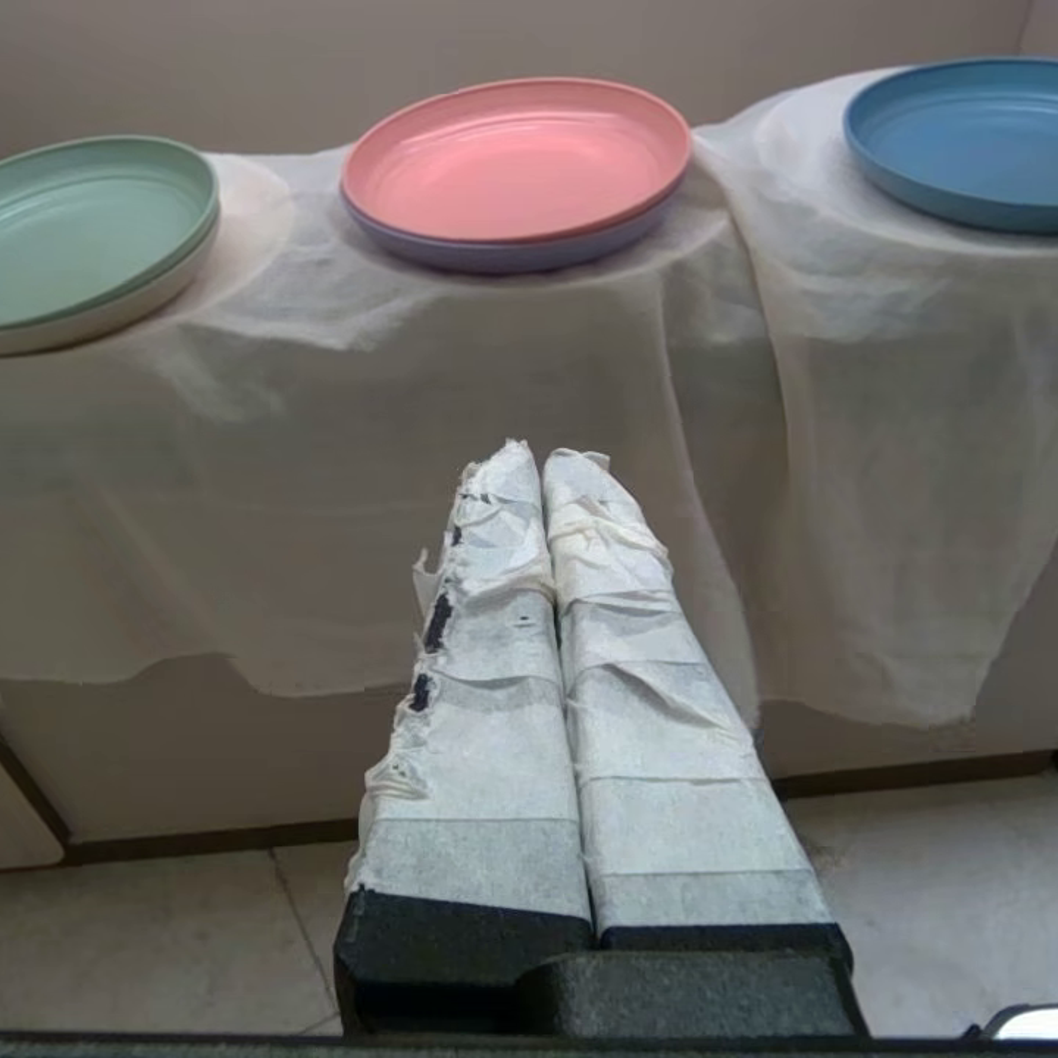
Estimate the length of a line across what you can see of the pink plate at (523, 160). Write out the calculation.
True size ~ 20.2 cm
Opposite edges: (347, 160), (688, 160)
Size in the image = 688 - 347 = 341 px
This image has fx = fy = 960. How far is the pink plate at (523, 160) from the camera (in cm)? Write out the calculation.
Distance from the camera = focal length * true size / size in the image = 960 * 20.2 / 341 = 56.9 cm
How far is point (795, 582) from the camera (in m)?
0.568
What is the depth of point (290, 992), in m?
0.732
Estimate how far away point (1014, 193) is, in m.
0.523
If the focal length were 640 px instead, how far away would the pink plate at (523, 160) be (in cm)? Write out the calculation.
Distance from the camera = focal length * true size / size in the image = 640 * 20.2 / 341 = 37.9 cm
